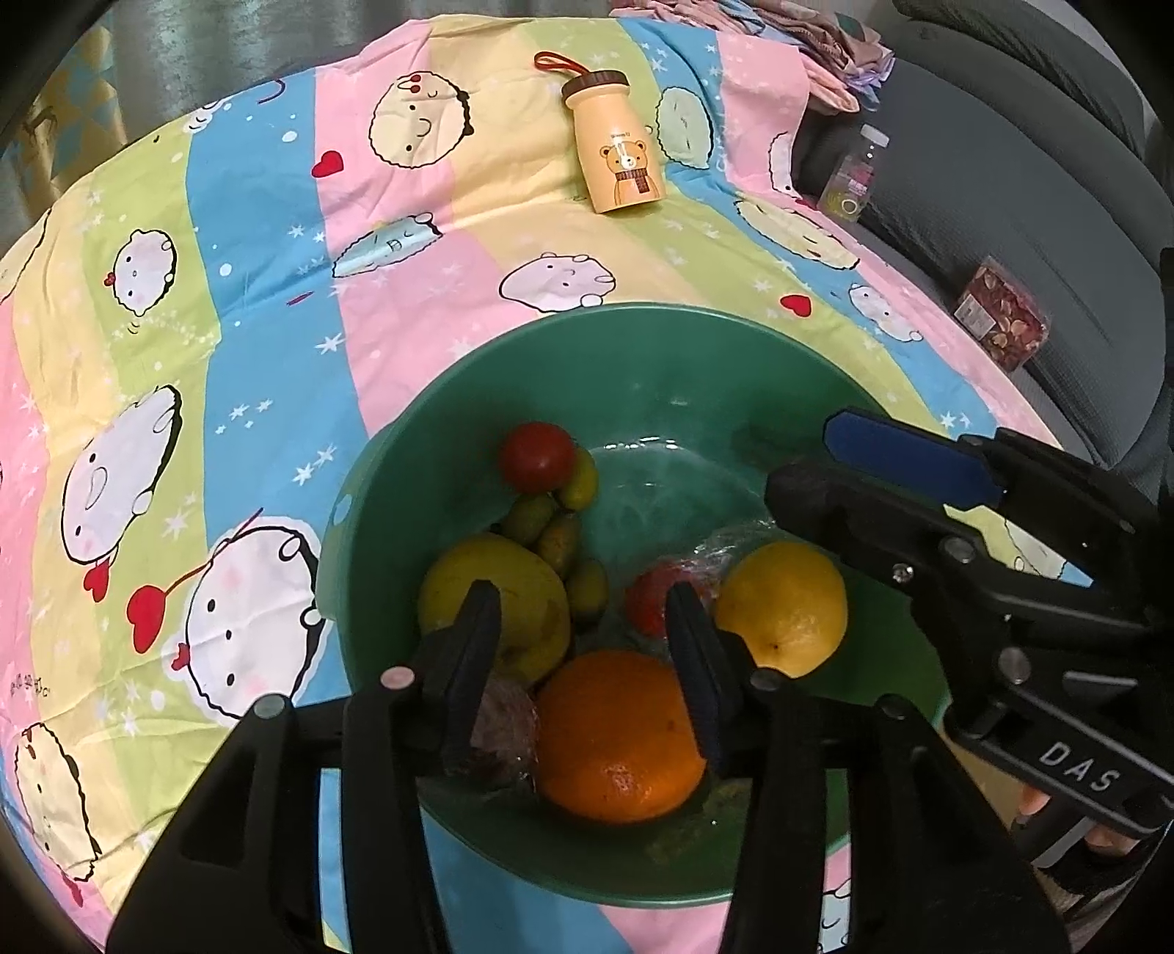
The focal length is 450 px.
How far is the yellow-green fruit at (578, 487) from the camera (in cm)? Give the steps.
Actual size: about 2.7 cm
Endpoints: (569, 509), (592, 457)
Apparent size = sqrt((592 - 569)^2 + (509 - 457)^2) = 57 px
Depth = focal length * actual size / apparent size = 450 * 2.7 / 57 = 21.3 cm
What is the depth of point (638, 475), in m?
0.217
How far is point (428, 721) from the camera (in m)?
0.071
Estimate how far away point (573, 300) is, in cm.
27.9
